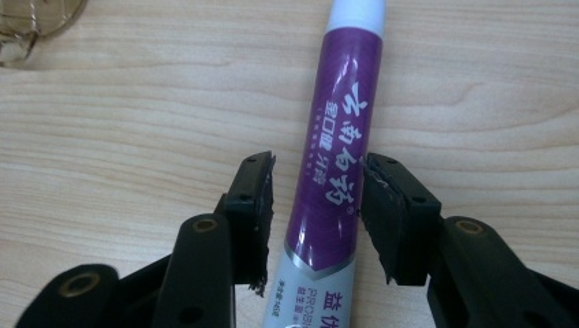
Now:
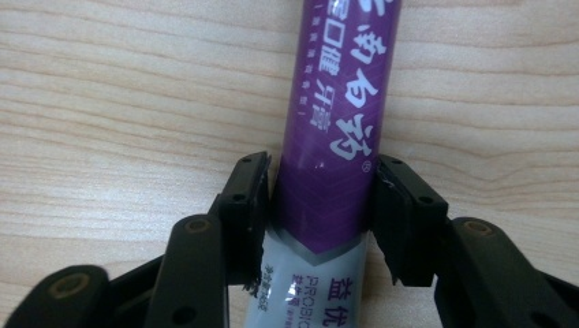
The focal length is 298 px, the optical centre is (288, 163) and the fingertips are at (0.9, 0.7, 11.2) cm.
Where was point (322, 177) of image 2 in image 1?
[319, 215]
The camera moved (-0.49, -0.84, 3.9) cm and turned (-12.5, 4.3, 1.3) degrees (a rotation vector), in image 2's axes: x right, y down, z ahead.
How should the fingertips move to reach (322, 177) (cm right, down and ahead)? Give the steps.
Same point in image 1: (319, 215)
Lens distortion: small
Without the rotation = (319, 215) rotated by (12.5, -4.3, -1.3) degrees = (297, 149)
Parallax in y = 149 − 177 = -28 px
Pixels from centre = 149 − 163 = -14 px
Depth = (focal length × move down − pixels from centre × move ahead) / parallax = (298 × (-0.84) − (-14) × 3.9) / (-28) = (-250.32 − (-54.6)) / (-28) = -195.72 / (-28) = 7.0 cm
Right of the camera = (x − centre x) × depth / focal length = (322 − 288) × 7.0 / 298 = 0.8 cm
Down from the camera = (y − centre y) × depth / focal length = (177 − 163) × 7.0 / 298 = 0.3 cm
From the fingertips = (right, down, depth) − fingertips = (0.8, 0.3, 7.0) − (0.9, 0.7, 11.2) = (-0.1, -0.4, -4.2) cm
Between the fingers? maybe
